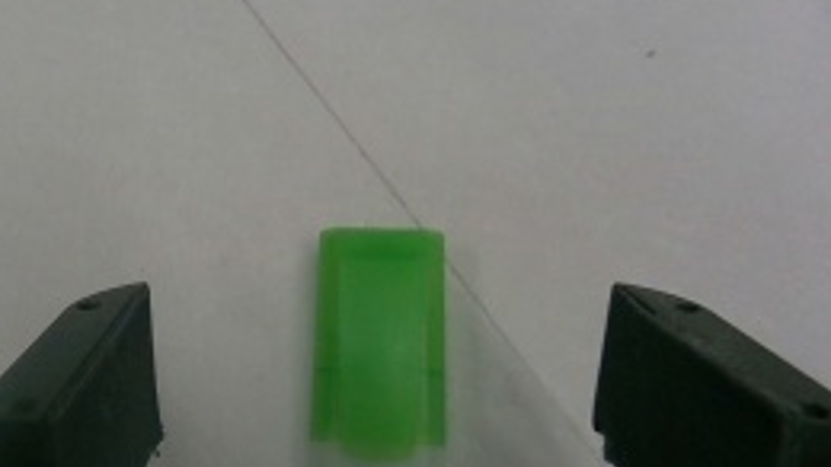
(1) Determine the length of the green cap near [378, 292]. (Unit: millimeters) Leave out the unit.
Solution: 40
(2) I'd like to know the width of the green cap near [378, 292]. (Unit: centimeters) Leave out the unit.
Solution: 2.2
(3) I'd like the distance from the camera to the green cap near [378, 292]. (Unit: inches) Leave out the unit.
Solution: 4.9
